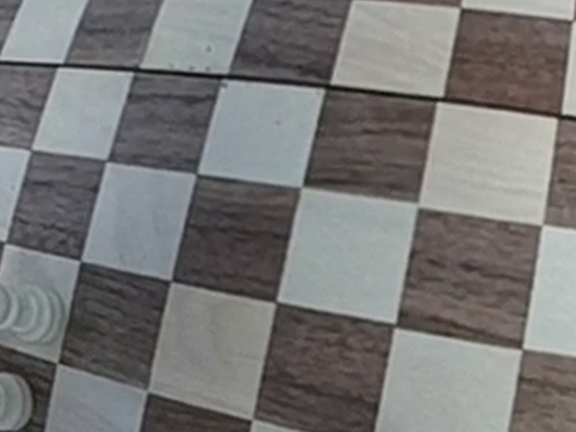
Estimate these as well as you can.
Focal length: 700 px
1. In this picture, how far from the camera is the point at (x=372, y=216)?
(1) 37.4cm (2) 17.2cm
2
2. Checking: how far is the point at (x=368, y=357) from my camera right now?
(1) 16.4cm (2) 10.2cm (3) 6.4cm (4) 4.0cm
1
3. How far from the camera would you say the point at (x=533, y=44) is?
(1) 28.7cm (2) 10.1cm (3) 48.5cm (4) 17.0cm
4
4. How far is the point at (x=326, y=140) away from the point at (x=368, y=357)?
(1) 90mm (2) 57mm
2
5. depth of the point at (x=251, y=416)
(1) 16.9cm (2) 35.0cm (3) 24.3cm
1
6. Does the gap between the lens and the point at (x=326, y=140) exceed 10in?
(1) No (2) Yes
1
